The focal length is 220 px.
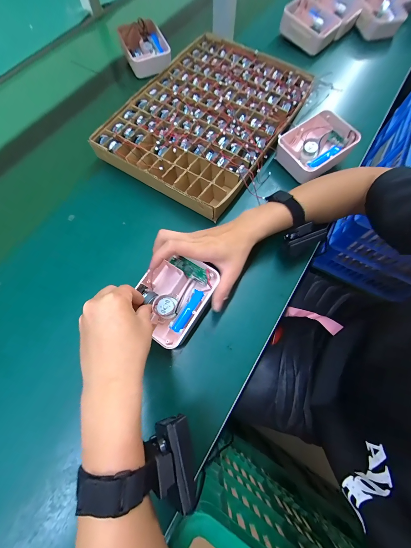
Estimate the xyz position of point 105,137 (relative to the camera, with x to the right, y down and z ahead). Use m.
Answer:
(-0.192, -0.261, 0.426)

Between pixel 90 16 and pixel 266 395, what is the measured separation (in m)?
1.14

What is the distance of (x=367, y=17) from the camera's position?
2.074 ft

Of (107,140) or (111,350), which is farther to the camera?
(107,140)

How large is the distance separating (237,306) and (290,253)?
124 millimetres

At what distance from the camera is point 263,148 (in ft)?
1.40

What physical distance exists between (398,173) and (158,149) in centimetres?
38.8

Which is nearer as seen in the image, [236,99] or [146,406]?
[146,406]

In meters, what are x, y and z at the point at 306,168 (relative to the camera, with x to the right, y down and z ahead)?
(0.187, -0.195, 0.412)

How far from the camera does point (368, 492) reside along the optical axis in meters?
0.20

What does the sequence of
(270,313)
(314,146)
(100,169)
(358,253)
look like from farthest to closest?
1. (358,253)
2. (100,169)
3. (314,146)
4. (270,313)

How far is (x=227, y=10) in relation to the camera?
1.698 ft

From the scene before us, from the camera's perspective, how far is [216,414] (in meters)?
0.31

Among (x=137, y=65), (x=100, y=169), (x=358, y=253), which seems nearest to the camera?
(x=100, y=169)

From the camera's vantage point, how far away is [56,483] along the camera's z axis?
28.4 centimetres

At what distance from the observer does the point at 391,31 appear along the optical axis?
2.204 ft

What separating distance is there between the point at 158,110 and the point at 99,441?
542mm

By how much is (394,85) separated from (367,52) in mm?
135

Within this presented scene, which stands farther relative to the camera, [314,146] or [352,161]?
[352,161]

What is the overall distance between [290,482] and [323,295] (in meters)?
0.46

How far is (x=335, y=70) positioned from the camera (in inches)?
25.91

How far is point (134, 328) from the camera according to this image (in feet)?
0.76

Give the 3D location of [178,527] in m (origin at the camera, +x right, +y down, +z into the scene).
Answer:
(-0.026, 0.239, 0.210)
